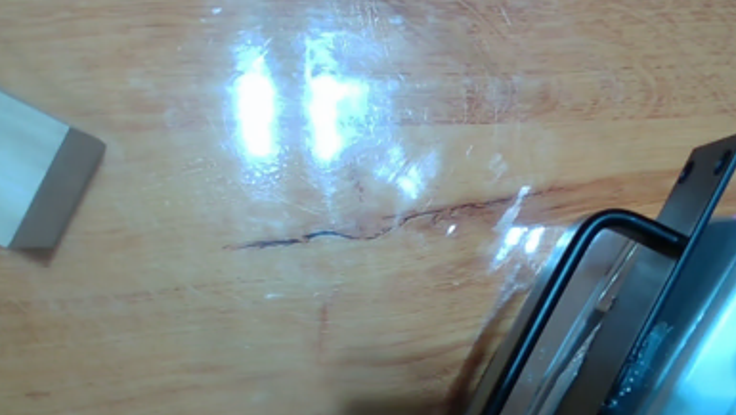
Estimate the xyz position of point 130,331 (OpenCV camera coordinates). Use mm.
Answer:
(-117, 61, 421)

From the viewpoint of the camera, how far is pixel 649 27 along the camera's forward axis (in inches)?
17.03

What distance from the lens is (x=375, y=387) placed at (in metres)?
0.425

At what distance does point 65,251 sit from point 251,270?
0.092 metres

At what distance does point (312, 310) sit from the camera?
424 mm

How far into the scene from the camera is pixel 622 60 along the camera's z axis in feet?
1.416

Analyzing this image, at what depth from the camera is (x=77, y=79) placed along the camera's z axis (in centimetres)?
42.3

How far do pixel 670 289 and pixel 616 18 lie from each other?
0.215 meters

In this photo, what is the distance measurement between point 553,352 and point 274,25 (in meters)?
0.212

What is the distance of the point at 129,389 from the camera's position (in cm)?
42.0

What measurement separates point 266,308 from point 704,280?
230 mm

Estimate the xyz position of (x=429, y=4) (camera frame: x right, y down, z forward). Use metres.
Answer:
(0.030, -0.098, 0.430)

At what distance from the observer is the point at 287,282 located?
42.4 centimetres

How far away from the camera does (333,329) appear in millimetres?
425

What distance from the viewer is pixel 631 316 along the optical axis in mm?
267

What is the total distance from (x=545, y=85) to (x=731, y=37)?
9.2 cm

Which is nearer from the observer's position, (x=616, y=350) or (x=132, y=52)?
(x=616, y=350)

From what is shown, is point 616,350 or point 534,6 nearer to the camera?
point 616,350

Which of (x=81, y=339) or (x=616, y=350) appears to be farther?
(x=81, y=339)

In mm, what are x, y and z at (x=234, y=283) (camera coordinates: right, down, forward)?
(-66, 38, 423)

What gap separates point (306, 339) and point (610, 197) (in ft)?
0.540
